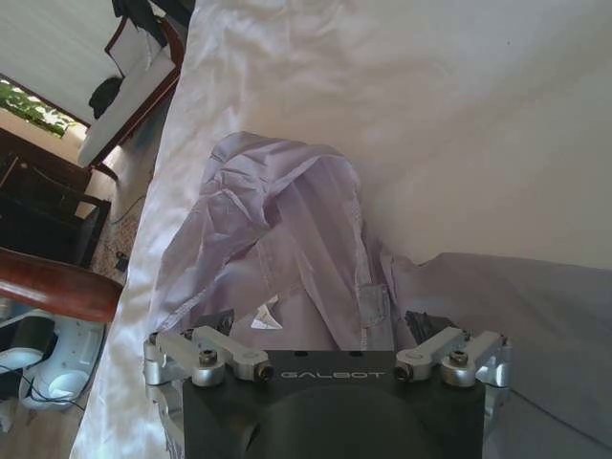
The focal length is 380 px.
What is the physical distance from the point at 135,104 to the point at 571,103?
3.299 meters

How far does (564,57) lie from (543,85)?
0.022 meters

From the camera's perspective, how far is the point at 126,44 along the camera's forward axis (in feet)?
10.631

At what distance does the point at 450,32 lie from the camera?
345 millimetres

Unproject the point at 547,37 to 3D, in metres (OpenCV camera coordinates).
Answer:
(0.181, -0.143, 0.273)

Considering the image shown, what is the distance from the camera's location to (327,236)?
313mm

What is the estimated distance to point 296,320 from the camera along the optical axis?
0.290m

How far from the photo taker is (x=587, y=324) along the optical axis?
184mm

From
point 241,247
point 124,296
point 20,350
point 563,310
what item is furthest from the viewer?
point 20,350

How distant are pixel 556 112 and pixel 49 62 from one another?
4.357m

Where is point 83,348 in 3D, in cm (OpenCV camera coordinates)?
(-121.3, 64.8, 206.9)

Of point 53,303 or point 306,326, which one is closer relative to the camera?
point 306,326

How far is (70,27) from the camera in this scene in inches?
126.47

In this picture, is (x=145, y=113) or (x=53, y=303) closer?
(x=53, y=303)

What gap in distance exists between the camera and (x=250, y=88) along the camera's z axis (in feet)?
1.926

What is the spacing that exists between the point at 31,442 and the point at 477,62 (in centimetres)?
300.0

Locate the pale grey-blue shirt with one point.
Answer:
(288, 249)

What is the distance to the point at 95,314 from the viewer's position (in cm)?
75.2
